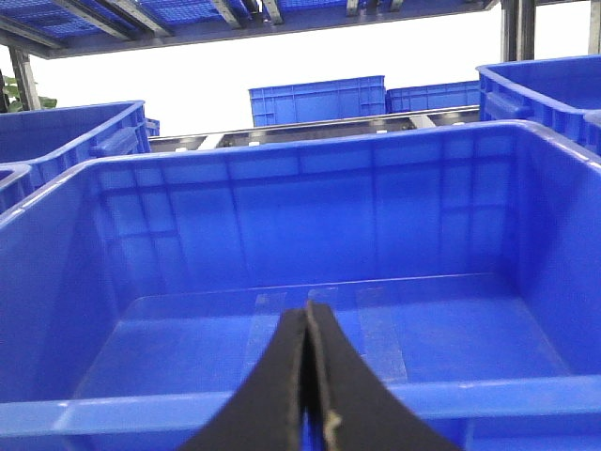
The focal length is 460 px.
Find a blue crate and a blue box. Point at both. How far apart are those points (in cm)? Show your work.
Blue crate: at (353, 98), depth ≈ 147.9 cm
Blue box: at (447, 241), depth ≈ 47.0 cm
Difference in the image plane ≈ 40.0 cm
Depth difference = 147.9 - 47.0 = 100.9 cm
Distance = √(difference in the image plane² + depth difference²) = √(40.0² + 100.9²) = 108.5 cm
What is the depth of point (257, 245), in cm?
47.9
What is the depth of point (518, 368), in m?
0.369
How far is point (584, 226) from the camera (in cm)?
32.7
